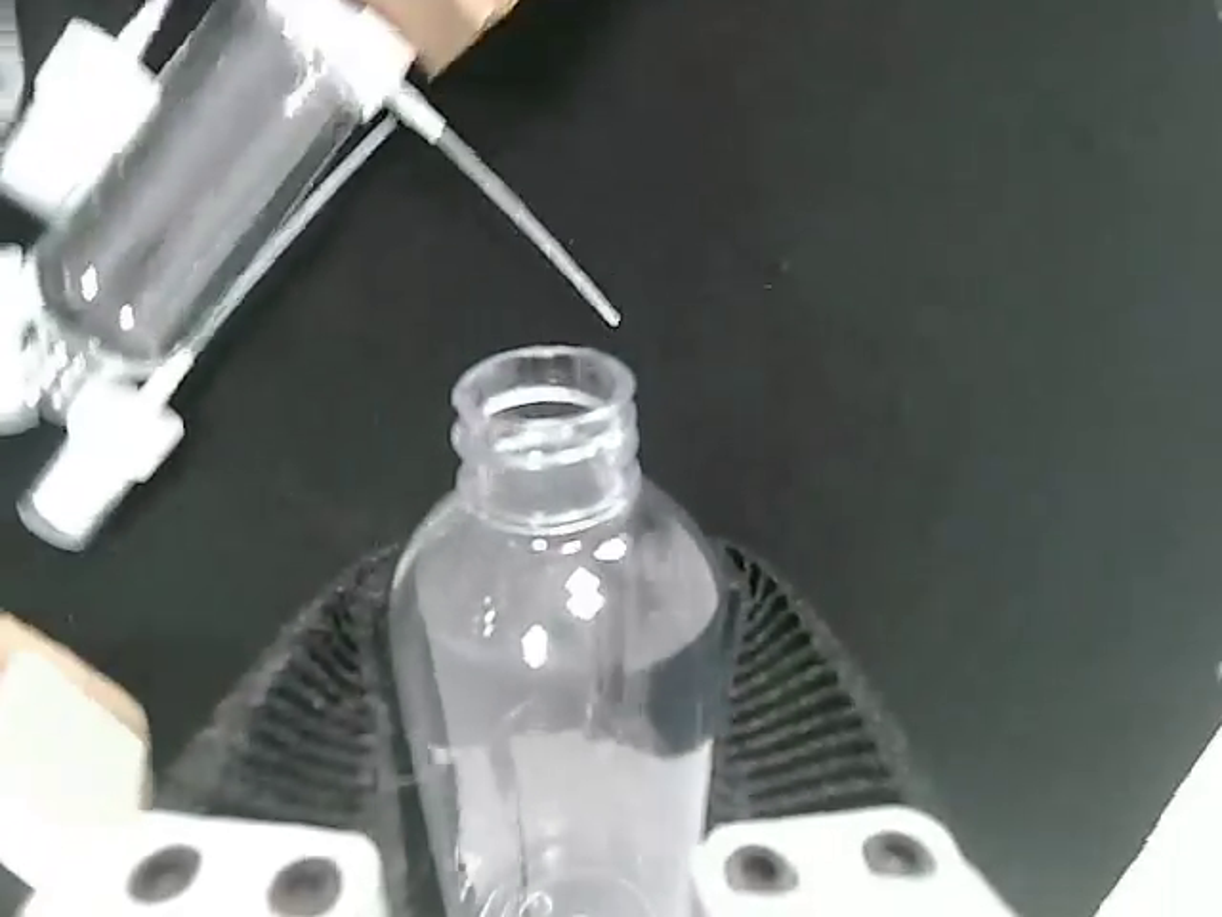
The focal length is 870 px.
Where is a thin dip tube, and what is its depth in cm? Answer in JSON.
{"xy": [518, 216], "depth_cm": 28.1}
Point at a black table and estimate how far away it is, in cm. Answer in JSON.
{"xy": [915, 285], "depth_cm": 35.6}
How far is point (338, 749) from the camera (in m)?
0.093
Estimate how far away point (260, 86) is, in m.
0.228
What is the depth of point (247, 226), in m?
0.234
